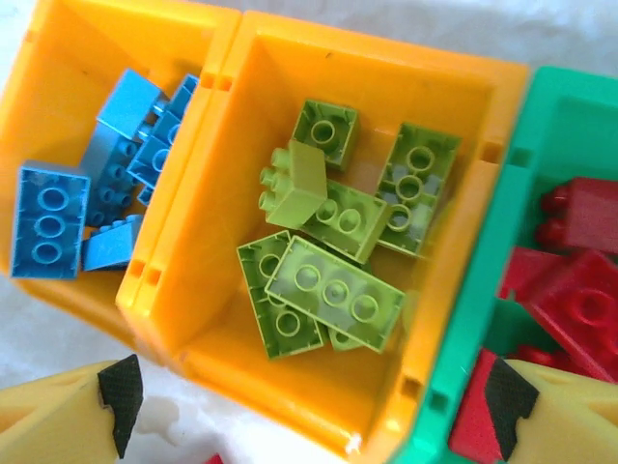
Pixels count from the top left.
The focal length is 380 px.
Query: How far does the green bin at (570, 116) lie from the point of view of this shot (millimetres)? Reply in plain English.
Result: Depth: 140 mm.
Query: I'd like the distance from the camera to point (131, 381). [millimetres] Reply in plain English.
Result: Roughly 90 mm.
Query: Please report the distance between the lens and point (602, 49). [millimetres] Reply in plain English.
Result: 201 mm from the camera.
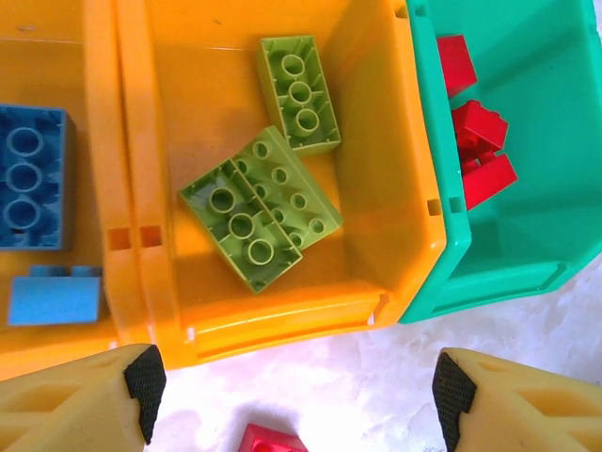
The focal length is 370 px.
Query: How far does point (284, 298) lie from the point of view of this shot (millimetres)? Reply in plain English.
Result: Depth: 178 mm.
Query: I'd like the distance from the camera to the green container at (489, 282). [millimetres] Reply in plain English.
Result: Roughly 211 mm.
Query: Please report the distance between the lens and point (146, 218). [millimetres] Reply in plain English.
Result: 123 mm from the camera.
